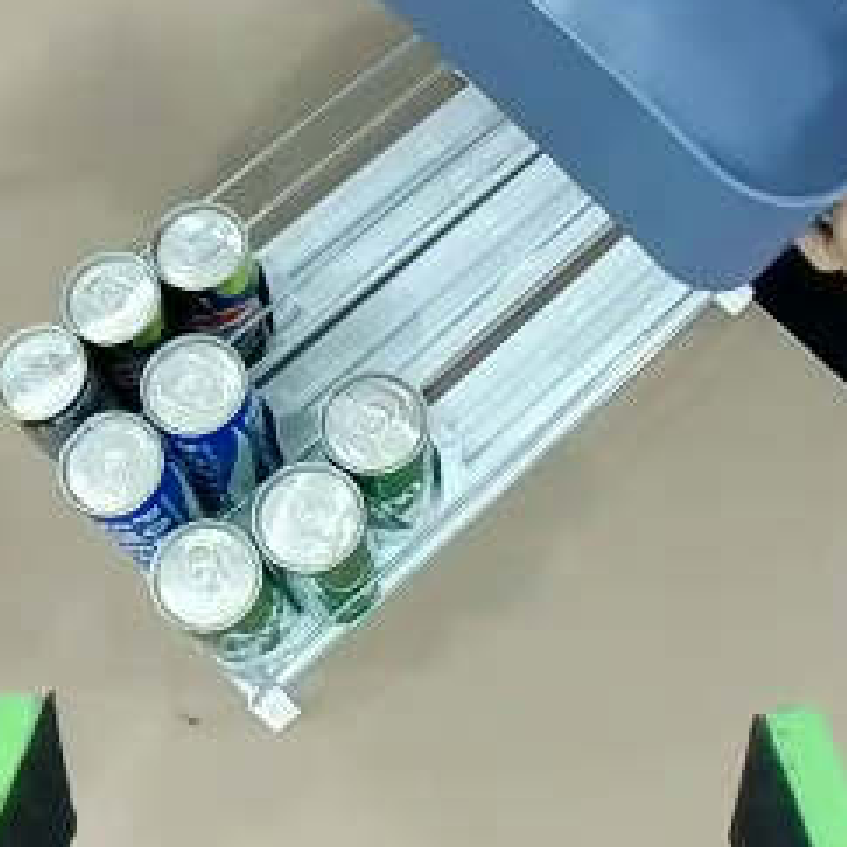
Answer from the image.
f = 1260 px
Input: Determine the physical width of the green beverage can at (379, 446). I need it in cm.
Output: About 4.5 cm.
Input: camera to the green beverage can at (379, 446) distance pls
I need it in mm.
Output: About 578 mm.
